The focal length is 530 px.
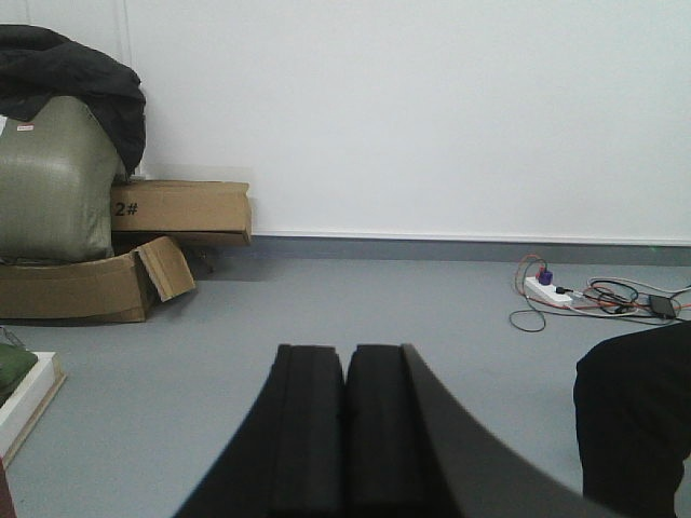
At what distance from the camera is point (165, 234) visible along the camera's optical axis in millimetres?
2021

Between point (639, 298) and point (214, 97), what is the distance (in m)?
1.916

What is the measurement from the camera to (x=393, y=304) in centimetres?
207.3

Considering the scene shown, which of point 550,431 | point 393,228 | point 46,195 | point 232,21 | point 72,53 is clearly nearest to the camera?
point 550,431

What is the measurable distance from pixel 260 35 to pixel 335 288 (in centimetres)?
103.3

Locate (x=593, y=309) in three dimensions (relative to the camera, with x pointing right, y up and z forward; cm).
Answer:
(97.6, -26.4, 212.2)

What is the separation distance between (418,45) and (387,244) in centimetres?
85.1

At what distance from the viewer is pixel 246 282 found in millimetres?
2196

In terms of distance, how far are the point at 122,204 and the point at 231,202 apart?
0.400 metres

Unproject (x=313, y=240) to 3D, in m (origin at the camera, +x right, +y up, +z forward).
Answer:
(-0.143, 0.010, 2.403)

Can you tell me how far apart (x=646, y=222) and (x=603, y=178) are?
12.70 inches

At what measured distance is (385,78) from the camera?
214.3 cm

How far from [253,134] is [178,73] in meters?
0.363

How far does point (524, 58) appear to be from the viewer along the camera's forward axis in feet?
7.001

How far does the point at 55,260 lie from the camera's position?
5.610 ft

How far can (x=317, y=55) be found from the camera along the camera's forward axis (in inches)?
82.66

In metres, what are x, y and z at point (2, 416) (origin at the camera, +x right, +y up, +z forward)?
(-0.821, -0.417, 1.288)

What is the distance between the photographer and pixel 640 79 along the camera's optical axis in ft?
7.163

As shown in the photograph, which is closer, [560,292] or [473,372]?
[473,372]

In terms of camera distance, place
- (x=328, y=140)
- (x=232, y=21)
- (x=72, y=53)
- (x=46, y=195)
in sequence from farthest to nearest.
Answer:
(x=328, y=140)
(x=232, y=21)
(x=72, y=53)
(x=46, y=195)

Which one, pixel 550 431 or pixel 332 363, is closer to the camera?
pixel 332 363

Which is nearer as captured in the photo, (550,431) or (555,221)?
(550,431)

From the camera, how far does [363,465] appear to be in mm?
84
